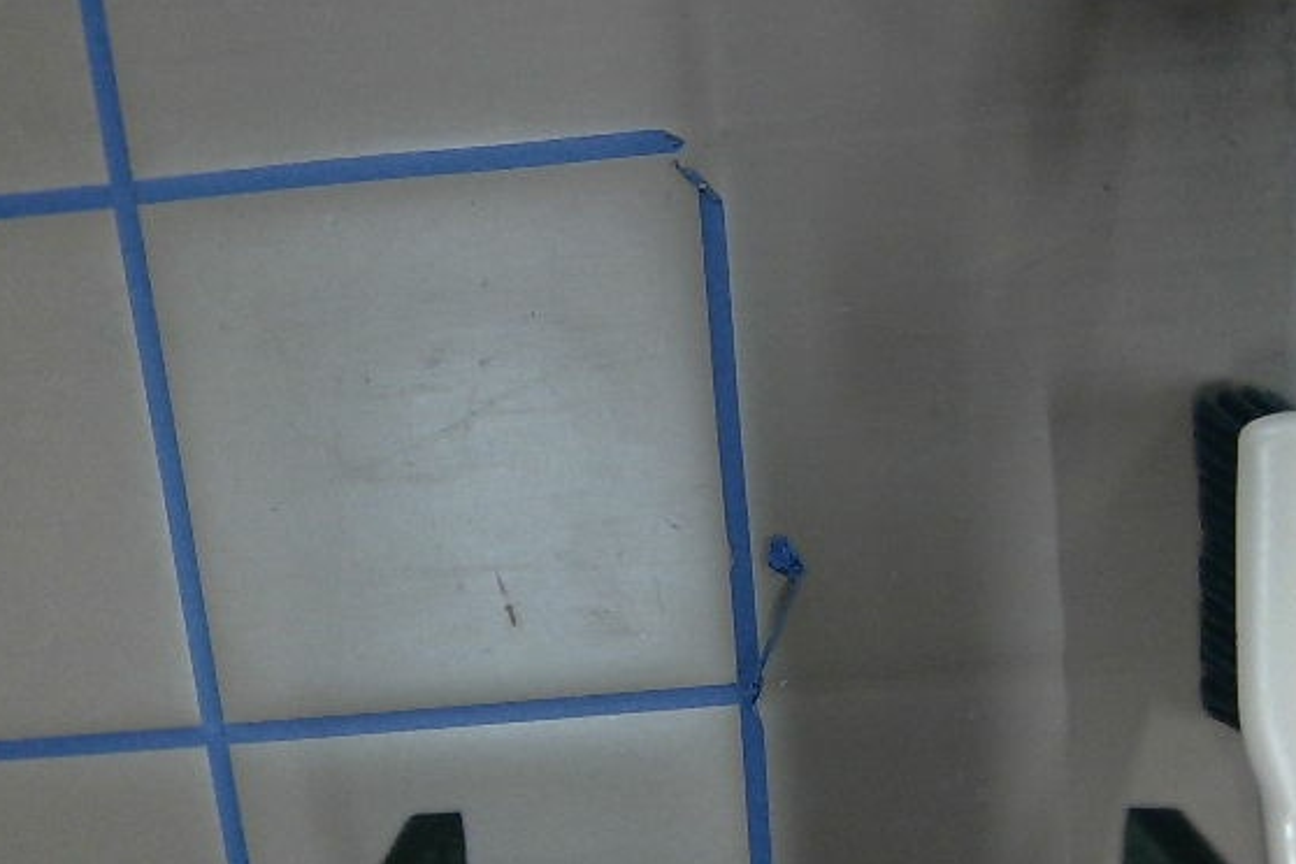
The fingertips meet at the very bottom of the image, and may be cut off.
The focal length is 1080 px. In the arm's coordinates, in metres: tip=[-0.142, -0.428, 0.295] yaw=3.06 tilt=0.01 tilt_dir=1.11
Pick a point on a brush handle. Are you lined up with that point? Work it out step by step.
Brush handle: at (1287, 498)
Where the gripper would land: (756, 490)
Error right in the picture ≈ 0.198 m
Error up in the picture ≈ 0.003 m
Picture right, in the arm's axes = (cos(yaw), sin(yaw)) = (cos(3.06), sin(3.06)) = (-0.997, 0.082)
Picture up, in the arm's axes = (-sin(yaw), cos(yaw)) = (-0.082, -0.997)
Move = error right * picture right + error up * picture up = 0.198 * (-0.997, 0.082) + 0.003 * (-0.082, -0.997) = (-0.198, 0.013) m
Goal = tip + move = (-0.142, -0.428) + (-0.198, 0.013) = (-0.340, -0.415) m
Length of the move = sqrt((-0.198)^2 + 0.013^2) = 0.198 m
Lined up (within 0.02 m)? 0.198 >= 0.02, so no
